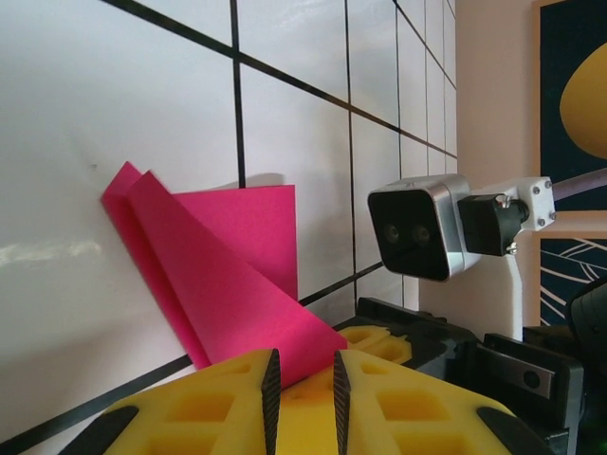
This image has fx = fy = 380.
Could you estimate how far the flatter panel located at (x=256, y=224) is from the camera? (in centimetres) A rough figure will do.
14

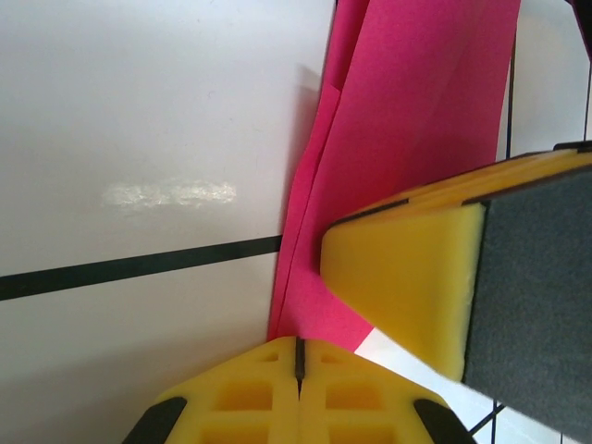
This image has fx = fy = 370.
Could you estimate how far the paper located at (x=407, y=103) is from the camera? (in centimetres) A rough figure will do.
11

